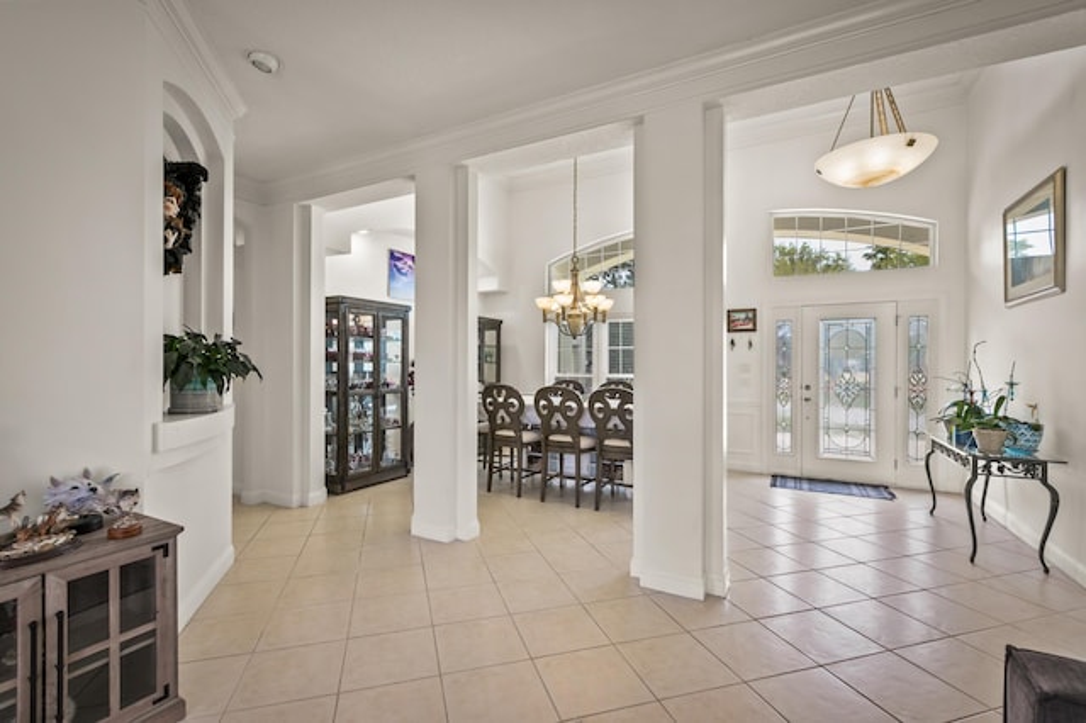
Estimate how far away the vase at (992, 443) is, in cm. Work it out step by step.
Endpoints: (973, 436), (1006, 436)
Real span ~ 21.2 cm
Apparent span = 1006 - 973 = 33 px
Focal length ~ 520 px
Depth = focal length * real span / apparent span = 520 * 21.2 / 33 = 334.1 cm
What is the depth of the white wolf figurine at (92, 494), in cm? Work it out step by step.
Endpoints: (45, 495), (140, 494)
Real span ~ 33.0 cm
Apparent span = sqrt((140 - 45)**2 + (495 - 494)**2) = 95 px
Depth = focal length * real span / apparent span = 520 * 33.0 / 95 = 180.6 cm
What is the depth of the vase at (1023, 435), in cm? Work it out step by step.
Endpoints: (1006, 437), (1042, 437)
Real span ~ 22.8 cm
Apparent span = 1042 - 1006 = 36 px
Depth = focal length * real span / apparent span = 520 * 22.8 / 36 = 329.3 cm
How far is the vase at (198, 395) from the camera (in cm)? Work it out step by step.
Endpoints: (168, 397), (222, 397)
Real span ~ 26.9 cm
Apparent span = 222 - 168 = 54 px
Depth = focal length * real span / apparent span = 520 * 26.9 / 54 = 259.0 cm
